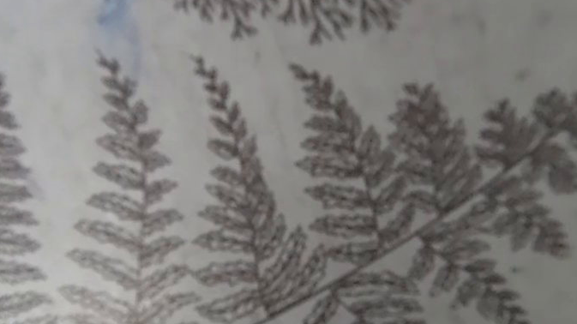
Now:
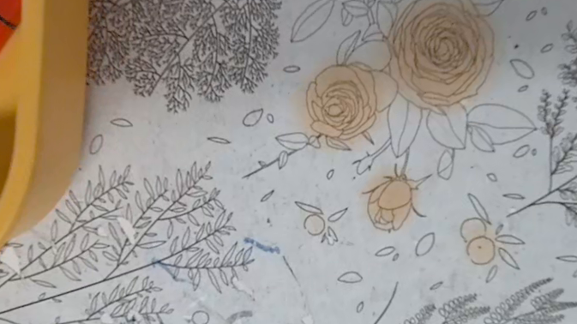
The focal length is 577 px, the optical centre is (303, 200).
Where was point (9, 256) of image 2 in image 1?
out of view
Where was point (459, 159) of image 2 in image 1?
out of view
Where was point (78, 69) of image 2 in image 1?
out of view
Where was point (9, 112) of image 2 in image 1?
out of view
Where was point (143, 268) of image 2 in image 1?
out of view
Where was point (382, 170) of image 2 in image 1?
out of view
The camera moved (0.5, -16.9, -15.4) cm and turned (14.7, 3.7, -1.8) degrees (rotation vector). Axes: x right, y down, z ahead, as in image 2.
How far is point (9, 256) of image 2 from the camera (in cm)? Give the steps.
Match in image 1: out of view, so can't triangulate
Estimated depth ≈ 22.1 cm
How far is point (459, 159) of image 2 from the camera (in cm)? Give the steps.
Match in image 1: out of view, so can't triangulate
Estimated depth ≈ 21.8 cm
